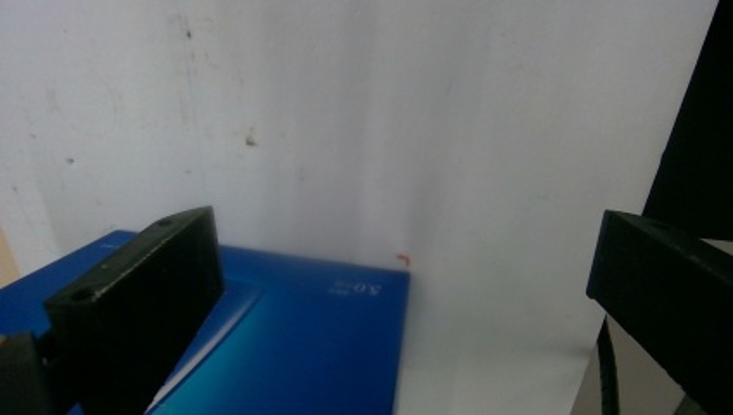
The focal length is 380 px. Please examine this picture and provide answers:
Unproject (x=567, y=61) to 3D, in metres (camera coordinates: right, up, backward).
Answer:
(0.112, 0.082, -0.208)

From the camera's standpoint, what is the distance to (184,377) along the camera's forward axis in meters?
0.182

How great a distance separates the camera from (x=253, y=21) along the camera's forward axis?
228 millimetres

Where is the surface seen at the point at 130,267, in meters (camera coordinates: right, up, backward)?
(-0.041, -0.010, -0.064)

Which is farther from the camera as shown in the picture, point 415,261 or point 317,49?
point 415,261

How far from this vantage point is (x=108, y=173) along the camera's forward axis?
0.949 feet

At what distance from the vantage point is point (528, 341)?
28.3cm

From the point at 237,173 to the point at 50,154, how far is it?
15.8 centimetres

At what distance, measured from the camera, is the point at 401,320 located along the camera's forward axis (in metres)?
0.232

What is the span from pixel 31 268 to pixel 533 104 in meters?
0.441

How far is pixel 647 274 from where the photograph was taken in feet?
0.239

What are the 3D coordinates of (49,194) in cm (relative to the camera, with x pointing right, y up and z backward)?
(-26.3, 1.1, -30.7)

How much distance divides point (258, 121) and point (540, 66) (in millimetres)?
177

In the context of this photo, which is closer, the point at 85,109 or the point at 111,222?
the point at 85,109

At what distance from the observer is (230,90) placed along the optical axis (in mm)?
247

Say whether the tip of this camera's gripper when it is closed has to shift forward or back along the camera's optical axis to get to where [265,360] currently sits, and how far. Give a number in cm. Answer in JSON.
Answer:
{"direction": "forward", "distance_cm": 8.2}

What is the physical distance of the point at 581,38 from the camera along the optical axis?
0.203 metres

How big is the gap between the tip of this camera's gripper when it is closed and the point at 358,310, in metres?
0.136

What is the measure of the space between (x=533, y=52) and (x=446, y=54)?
4.8 centimetres

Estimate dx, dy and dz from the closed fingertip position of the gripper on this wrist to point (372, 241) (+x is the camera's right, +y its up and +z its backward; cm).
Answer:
(-0.5, -1.7, -15.8)

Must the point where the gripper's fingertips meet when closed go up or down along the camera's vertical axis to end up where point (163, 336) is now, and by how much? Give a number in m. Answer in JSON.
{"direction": "down", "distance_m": 0.017}

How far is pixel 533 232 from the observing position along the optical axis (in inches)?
9.81

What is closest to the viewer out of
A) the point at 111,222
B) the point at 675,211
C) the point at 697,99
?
the point at 697,99

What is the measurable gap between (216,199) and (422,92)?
16.8 centimetres

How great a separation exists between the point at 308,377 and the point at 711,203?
26.0 centimetres

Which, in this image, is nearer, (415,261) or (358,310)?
(358,310)

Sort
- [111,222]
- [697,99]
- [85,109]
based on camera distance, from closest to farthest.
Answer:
1. [697,99]
2. [85,109]
3. [111,222]
